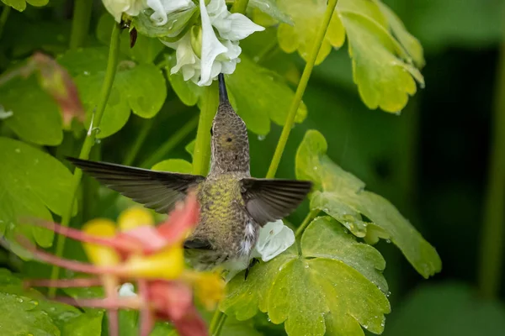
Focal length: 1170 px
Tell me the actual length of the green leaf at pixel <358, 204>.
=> approx. 6.8 cm
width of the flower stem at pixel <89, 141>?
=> approx. 0.3 cm
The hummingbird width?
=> approx. 7.5 cm
